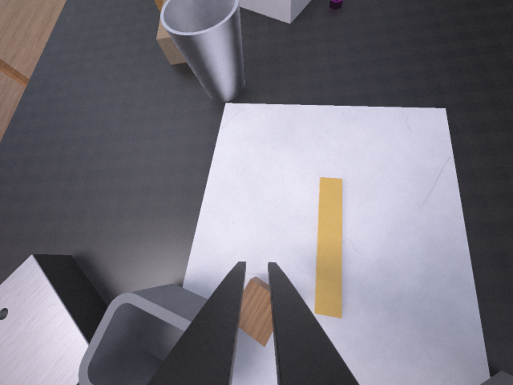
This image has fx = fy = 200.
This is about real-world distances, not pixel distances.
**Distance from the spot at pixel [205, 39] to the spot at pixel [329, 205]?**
17.8 centimeters.

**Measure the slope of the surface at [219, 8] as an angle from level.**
82 degrees.

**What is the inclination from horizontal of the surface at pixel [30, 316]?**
0 degrees.

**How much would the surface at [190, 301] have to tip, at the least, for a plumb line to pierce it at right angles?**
90 degrees.

